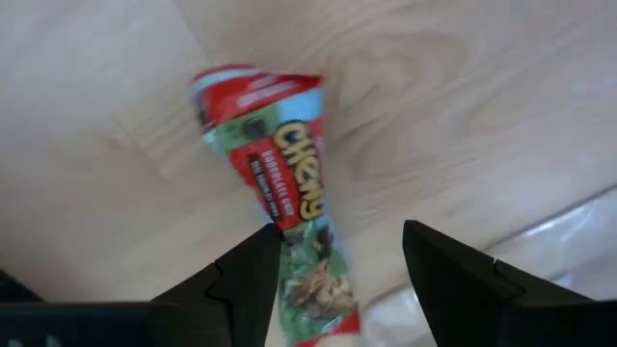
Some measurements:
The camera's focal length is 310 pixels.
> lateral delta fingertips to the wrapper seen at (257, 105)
Best guess: 1.0 inches to the left.
